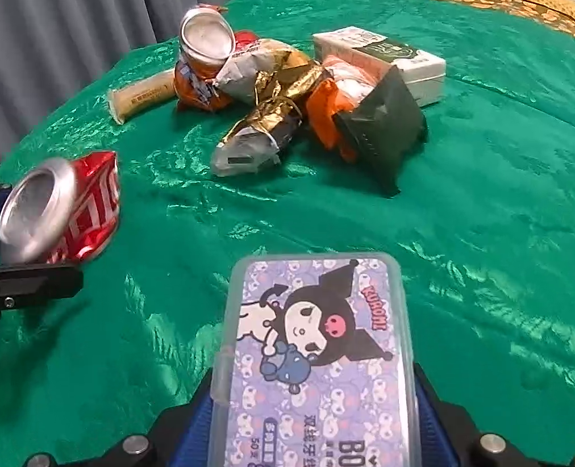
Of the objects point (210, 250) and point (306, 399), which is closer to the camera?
point (306, 399)

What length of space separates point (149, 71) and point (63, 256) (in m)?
0.34

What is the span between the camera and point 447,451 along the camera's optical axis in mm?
63

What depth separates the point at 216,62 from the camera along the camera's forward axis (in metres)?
0.24

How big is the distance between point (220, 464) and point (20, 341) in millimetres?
158

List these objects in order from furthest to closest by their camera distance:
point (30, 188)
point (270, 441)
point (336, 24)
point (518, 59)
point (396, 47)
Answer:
point (336, 24), point (518, 59), point (396, 47), point (30, 188), point (270, 441)

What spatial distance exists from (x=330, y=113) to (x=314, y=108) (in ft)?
0.04

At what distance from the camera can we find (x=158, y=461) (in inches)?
2.49

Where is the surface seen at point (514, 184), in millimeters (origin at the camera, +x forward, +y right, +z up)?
(178, 135, 35)

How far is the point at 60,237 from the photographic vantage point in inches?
6.00

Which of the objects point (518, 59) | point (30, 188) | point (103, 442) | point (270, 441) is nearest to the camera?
point (270, 441)

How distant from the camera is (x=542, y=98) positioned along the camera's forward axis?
0.26 m

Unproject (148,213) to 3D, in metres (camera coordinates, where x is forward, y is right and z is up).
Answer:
(0.200, -0.083, 0.014)

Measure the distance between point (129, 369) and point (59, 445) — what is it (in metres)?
0.05

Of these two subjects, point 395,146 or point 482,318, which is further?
point 395,146

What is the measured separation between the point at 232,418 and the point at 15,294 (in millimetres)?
113

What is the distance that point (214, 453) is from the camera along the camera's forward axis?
8.0cm

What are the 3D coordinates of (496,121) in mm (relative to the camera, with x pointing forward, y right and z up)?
(230, 160, 95)

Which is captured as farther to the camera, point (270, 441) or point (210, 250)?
point (210, 250)

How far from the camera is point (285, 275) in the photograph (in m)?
0.12

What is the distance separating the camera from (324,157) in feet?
0.69

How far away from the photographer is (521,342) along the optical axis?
11.3cm

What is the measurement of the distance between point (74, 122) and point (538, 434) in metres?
0.49
